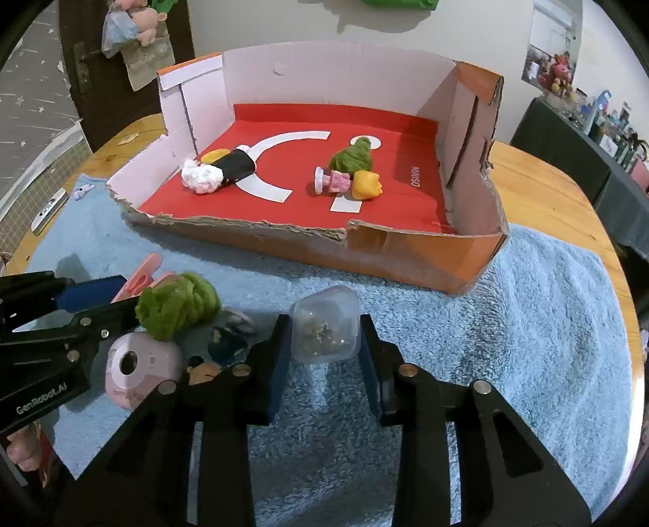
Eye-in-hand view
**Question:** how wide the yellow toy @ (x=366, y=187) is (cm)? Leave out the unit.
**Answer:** 2

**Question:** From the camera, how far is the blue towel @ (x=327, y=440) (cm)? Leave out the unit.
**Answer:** 9

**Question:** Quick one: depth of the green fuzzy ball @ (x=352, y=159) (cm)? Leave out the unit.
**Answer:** 17

